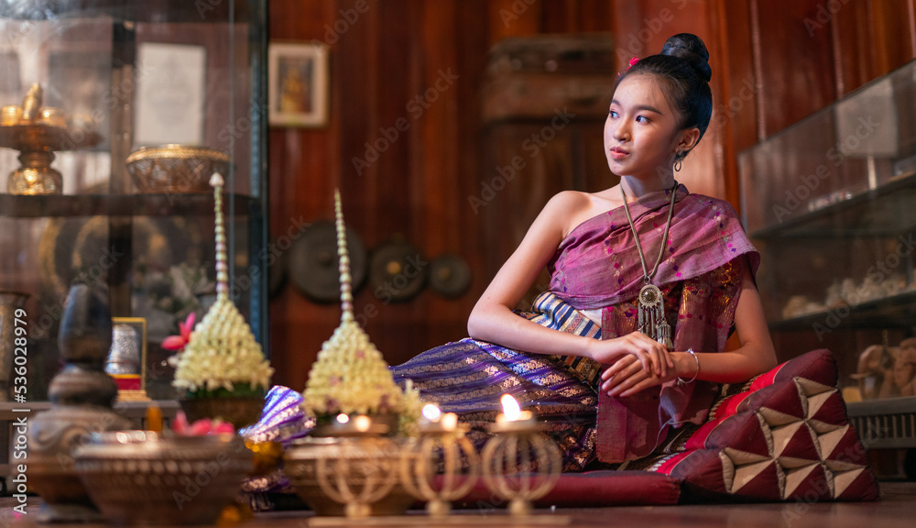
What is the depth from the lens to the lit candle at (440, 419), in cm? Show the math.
Edge pixels: (418, 419), (457, 419)
True span across the line of sight ≈ 4.9 cm
Span in the image = 457 − 418 = 39 px
Focal length ≈ 950 px
Distance from the camera = focal length × true span ÷ span in the image = 950 × 4.9 ÷ 39 = 119.4 cm
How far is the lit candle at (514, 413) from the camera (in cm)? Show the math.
Edge pixels: (489, 427), (538, 427)
True span across the line of sight ≈ 6.1 cm
Span in the image = 538 − 489 = 49 px
Distance from the camera = focal length × true span ÷ span in the image = 950 × 6.1 ÷ 49 = 118.3 cm
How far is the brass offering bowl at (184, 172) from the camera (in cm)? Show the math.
Edge pixels: (126, 168), (230, 168)
True span across the line of sight ≈ 37.1 cm
Span in the image = 230 − 126 = 104 px
Distance from the camera = focal length × true span ÷ span in the image = 950 × 37.1 ÷ 104 = 338.9 cm
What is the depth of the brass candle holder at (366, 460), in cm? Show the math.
Edge pixels: (359, 414), (359, 518)
True span across the line of sight ≈ 13.2 cm
Span in the image = 518 − 414 = 104 px
Distance from the camera = focal length × true span ÷ span in the image = 950 × 13.2 ÷ 104 = 120.6 cm
